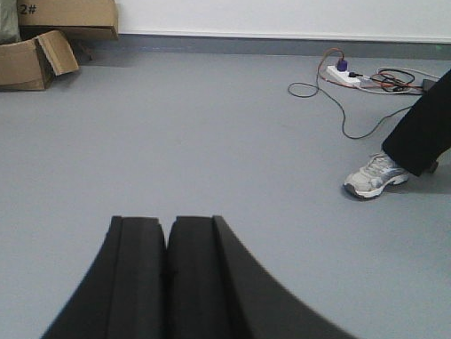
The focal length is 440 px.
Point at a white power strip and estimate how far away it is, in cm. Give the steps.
Location: (341, 76)
Opposite edges: (326, 67), (359, 86)
Size in the image = √((359 - 326)² + (86 - 67)²) = 38 px
Real size ≈ 21.0 cm
Depth = focal length × real size / size in the image = 440 × 21.0 / 38 = 243.2 cm
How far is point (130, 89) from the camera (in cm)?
223.5
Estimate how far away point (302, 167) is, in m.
1.704
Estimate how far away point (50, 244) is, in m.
1.339
